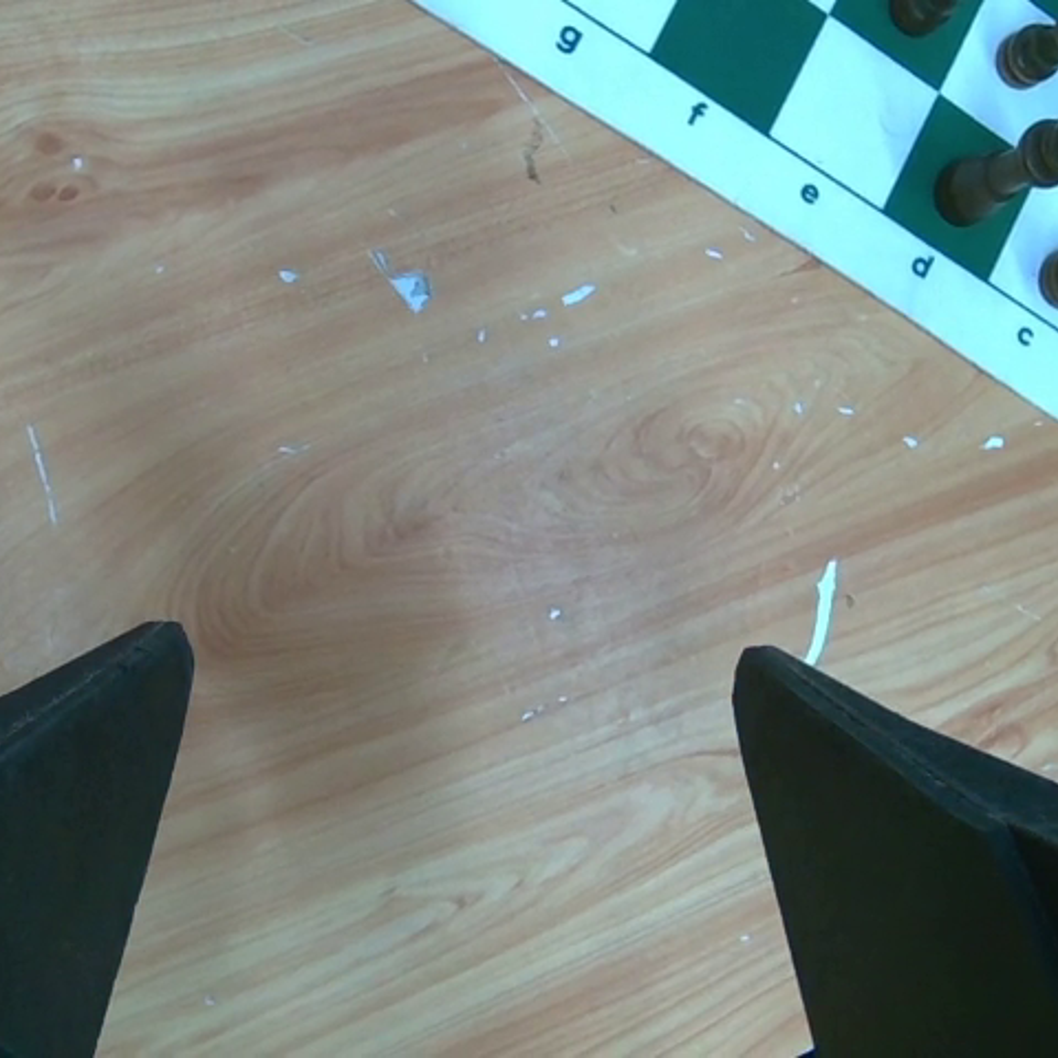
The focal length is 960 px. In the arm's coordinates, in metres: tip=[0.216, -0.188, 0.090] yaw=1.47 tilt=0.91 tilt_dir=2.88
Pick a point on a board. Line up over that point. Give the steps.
Board: pixel (812, 109)
Going straight down, the gripper lands at: (391, 620)
Offset right in the image ≈ 0.106 m
Offset up in the image ≈ 0.133 m
Image right, in the arm's axes = (cos(yaw), sin(yaw)) = (cos(1.47), sin(1.47)) = (0.101, 0.995)
Image up, in the arm's axes = (-sin(yaw), cos(yaw)) = (-0.995, 0.101)
Move = offset right × image right + offset up × image up = 0.106 × (0.101, 0.995) + 0.133 × (-0.995, 0.101) = (-0.122, 0.119) m
Target = tip + move = (0.216, -0.188) + (-0.122, 0.119) = (0.094, -0.069) m
Distance to move = √((-0.122)² + 0.119²) = 0.170 m
Already lined up (within 0.02 m)? 0.170 ≥ 0.02, so no
